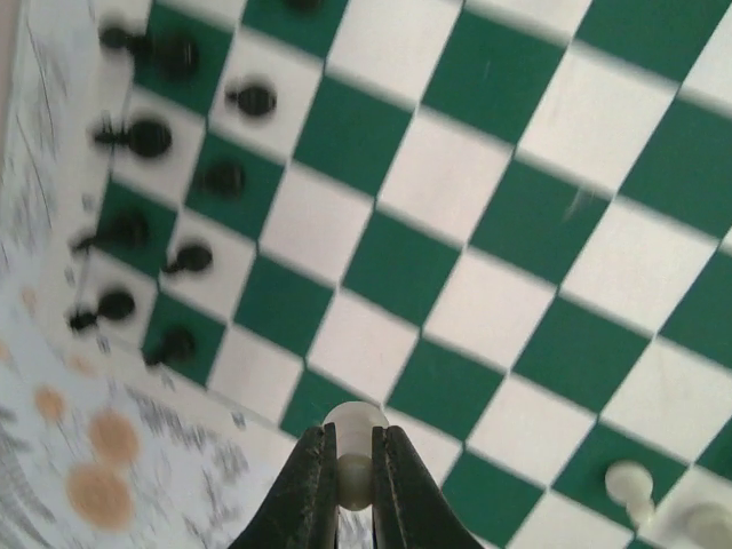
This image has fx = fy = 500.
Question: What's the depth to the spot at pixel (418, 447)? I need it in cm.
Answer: 20.9

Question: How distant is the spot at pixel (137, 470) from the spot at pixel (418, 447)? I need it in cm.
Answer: 14.6

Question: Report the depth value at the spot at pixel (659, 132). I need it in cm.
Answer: 16.3

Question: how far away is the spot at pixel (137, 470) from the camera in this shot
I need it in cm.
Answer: 24.6

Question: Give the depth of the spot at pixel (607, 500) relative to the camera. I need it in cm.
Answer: 19.8

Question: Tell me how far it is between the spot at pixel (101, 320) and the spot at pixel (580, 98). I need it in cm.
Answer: 22.0

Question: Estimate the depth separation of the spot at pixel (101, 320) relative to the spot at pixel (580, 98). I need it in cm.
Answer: 6.3

